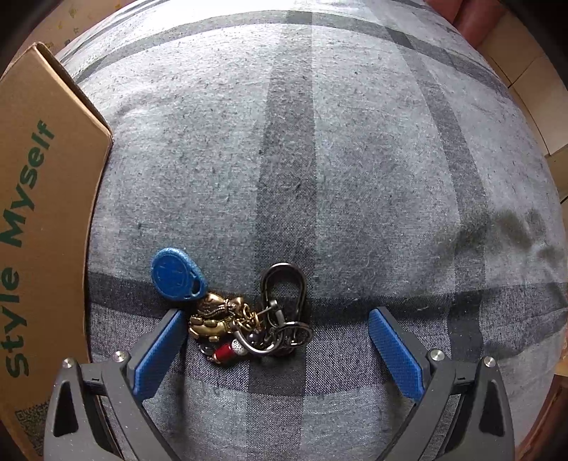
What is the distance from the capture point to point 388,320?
81 mm

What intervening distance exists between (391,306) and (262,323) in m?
0.059

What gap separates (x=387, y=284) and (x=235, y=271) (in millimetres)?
69

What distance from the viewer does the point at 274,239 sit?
9.7 centimetres

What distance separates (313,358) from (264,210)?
7.1 centimetres

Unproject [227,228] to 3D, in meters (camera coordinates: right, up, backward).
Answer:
(-0.024, 0.008, -0.098)

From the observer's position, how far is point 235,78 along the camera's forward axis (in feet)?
0.376

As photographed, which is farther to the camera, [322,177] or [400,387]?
[322,177]

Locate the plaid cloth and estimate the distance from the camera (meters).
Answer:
(355,177), 0.099 meters

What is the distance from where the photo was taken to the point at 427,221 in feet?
0.304

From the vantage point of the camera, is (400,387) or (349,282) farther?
(349,282)

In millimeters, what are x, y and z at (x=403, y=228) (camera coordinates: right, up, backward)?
(59, 9, -93)

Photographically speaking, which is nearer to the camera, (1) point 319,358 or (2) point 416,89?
(1) point 319,358

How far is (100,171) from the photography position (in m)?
0.104

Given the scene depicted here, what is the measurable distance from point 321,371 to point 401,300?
49 millimetres

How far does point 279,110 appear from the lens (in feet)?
0.354

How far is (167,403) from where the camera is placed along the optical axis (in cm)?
8.3

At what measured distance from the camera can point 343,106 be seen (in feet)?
0.353
